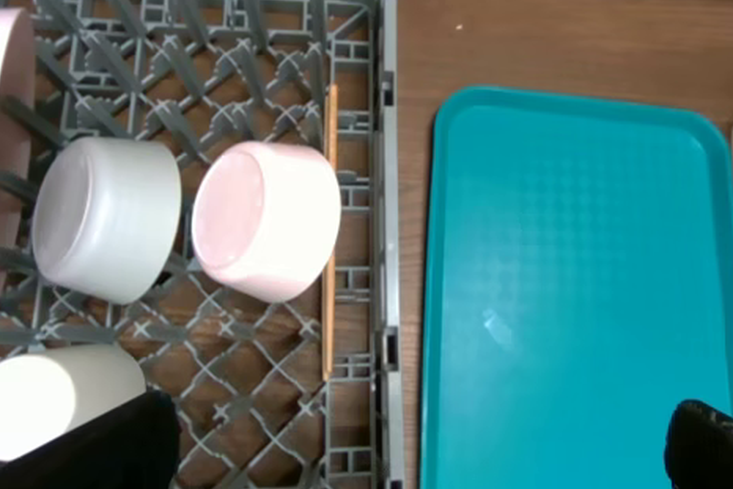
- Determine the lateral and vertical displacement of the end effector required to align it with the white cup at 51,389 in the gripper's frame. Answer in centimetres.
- 21.1cm left, 13.0cm down
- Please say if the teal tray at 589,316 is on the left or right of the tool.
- right
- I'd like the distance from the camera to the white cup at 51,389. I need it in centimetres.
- 28.6cm
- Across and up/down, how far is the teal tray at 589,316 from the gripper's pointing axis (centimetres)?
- 15.0cm right, 19.6cm down
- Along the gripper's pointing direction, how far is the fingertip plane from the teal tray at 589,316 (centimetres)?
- 31.6cm
